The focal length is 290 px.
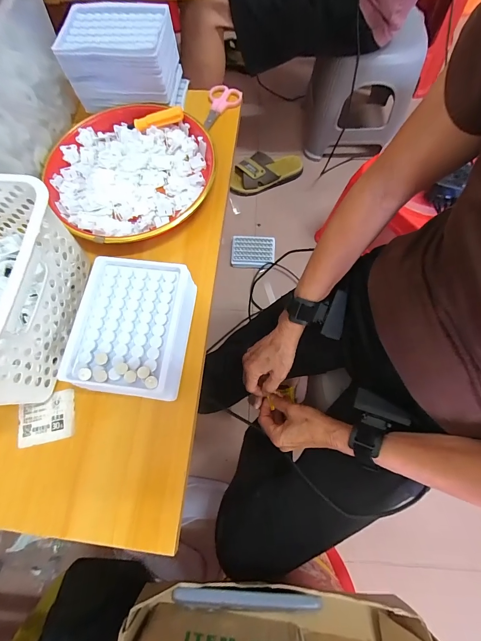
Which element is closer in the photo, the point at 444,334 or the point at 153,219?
the point at 444,334

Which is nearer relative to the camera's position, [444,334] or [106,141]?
[444,334]

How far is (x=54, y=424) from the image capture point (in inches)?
11.90

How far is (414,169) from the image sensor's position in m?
0.283

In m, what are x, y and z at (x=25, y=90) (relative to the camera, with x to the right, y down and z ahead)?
(-0.257, -0.275, 0.350)

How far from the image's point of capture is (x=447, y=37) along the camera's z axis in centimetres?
94.3

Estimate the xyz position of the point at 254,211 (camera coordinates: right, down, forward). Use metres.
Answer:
(0.046, -0.368, 0.982)

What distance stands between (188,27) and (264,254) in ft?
1.845

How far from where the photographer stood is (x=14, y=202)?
0.288 meters

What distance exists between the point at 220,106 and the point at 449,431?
531mm

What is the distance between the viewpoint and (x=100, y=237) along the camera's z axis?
13.36 inches

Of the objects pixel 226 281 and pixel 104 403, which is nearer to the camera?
pixel 104 403

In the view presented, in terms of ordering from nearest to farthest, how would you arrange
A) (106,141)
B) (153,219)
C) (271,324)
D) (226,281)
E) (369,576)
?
(153,219) → (106,141) → (271,324) → (369,576) → (226,281)

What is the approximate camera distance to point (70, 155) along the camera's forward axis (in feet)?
1.309

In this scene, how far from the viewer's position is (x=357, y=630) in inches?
14.12

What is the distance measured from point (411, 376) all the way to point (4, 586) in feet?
3.293

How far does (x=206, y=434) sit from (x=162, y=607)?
40.9 cm

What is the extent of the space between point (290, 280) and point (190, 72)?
1.916 ft

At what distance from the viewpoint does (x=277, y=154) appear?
1.031 metres

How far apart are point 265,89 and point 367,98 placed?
1.293 ft

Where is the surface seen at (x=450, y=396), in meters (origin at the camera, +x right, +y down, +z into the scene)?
(0.222, 0.080, 0.308)

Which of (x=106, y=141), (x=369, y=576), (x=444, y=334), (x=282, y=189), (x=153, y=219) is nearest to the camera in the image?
(x=444, y=334)

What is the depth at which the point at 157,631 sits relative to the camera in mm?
324
